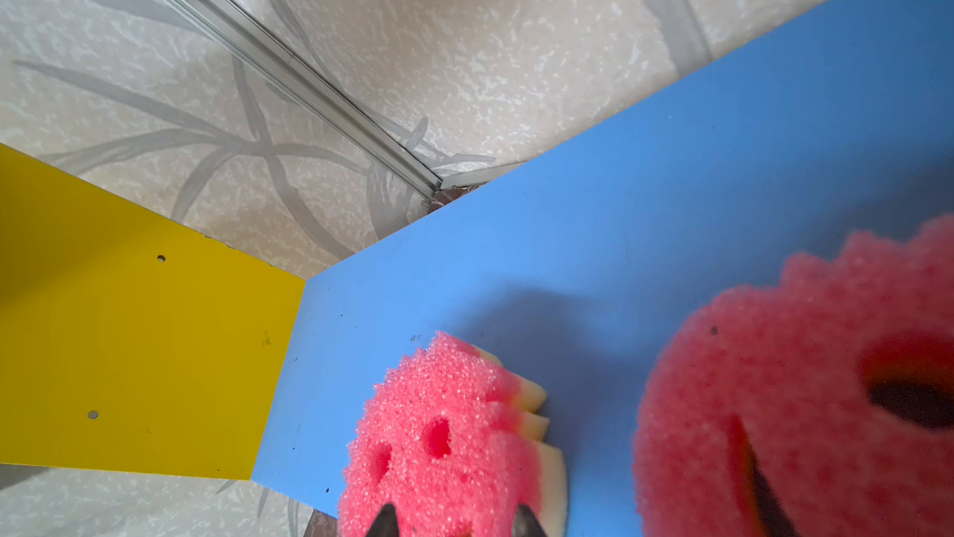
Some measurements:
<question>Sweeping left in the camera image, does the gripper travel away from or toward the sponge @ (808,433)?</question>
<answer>away from</answer>
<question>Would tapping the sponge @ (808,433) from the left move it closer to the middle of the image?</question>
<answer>no</answer>
